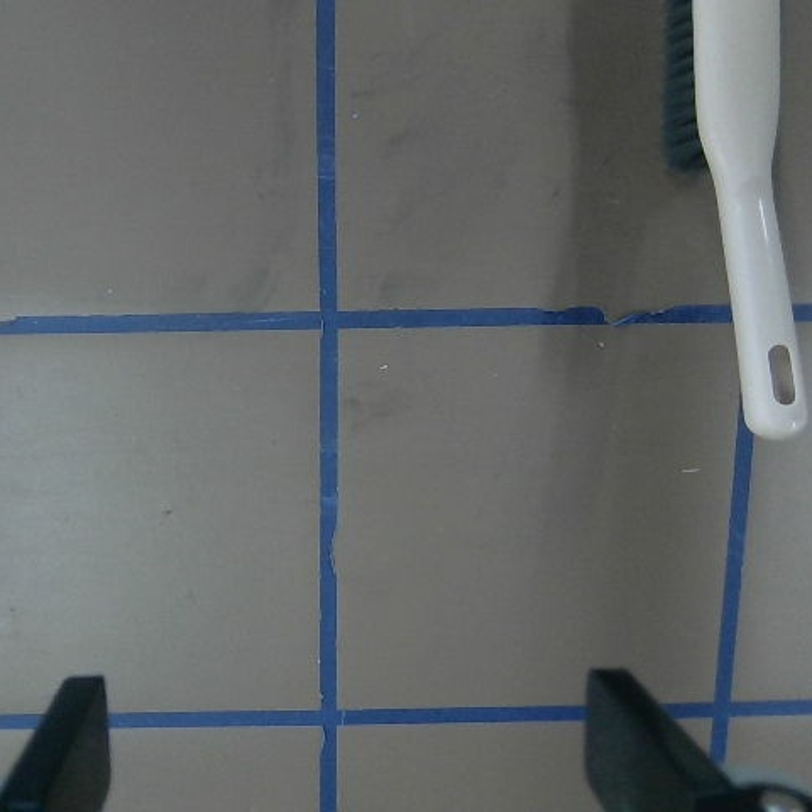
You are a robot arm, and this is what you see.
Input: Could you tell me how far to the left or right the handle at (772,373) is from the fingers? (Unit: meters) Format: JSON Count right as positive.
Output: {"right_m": 0.214}
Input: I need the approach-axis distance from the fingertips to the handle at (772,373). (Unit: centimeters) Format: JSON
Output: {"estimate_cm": 20.7}
